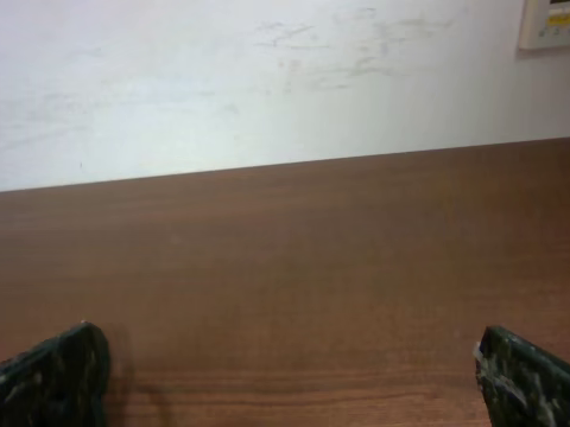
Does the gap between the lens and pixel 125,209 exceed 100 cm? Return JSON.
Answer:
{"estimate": false}
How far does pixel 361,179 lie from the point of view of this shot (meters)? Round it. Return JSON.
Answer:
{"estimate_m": 0.55}
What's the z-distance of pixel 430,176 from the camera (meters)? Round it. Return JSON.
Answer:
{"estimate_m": 0.53}
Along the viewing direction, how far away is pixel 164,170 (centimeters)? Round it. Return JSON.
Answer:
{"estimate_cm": 63}
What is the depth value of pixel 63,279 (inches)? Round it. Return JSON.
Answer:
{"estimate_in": 17}
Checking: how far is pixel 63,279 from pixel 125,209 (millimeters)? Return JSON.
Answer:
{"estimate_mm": 151}
